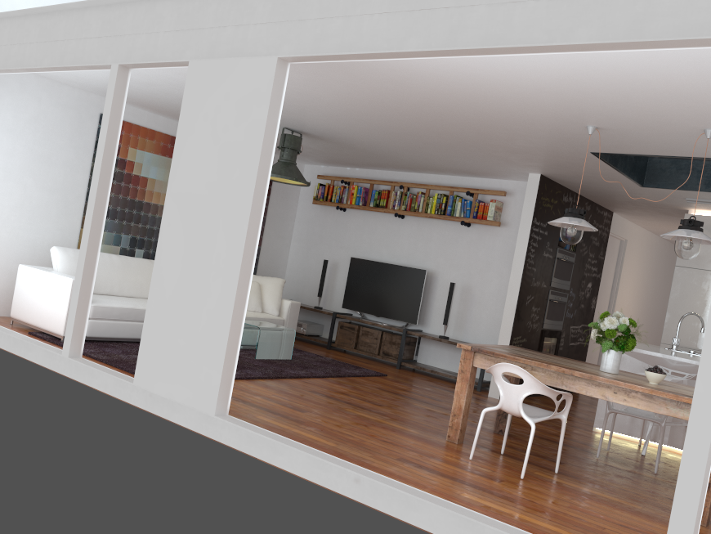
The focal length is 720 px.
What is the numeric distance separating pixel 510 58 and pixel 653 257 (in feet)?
27.6

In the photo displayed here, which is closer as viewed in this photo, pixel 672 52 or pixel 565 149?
pixel 672 52

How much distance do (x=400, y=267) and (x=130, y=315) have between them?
3582 mm

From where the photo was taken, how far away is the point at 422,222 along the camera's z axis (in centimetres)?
940

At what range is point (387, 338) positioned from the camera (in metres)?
9.19

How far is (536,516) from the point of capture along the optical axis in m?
3.89

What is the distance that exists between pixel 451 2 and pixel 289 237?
7327 mm

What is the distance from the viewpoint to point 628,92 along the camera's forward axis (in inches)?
175

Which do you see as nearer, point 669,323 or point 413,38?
point 413,38

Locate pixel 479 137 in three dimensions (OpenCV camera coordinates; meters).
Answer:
(1.12, -1.17, 6.58)

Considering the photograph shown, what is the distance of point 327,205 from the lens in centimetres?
1023

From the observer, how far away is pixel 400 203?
9.46 meters

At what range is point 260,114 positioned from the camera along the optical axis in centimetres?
421

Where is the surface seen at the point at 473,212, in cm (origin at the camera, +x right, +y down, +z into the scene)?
(144, -66, 880)

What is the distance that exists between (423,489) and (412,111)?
10.6ft

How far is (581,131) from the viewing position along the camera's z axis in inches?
222

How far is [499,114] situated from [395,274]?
4.02m

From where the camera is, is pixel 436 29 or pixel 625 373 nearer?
pixel 436 29

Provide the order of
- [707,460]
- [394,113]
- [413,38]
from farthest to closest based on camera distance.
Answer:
[394,113]
[413,38]
[707,460]

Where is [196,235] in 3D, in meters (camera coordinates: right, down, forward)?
(-0.97, -0.19, 4.44)

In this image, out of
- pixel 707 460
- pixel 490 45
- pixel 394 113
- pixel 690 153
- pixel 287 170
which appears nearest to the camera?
pixel 707 460

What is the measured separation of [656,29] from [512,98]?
2.10m

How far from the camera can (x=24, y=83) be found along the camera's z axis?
743cm
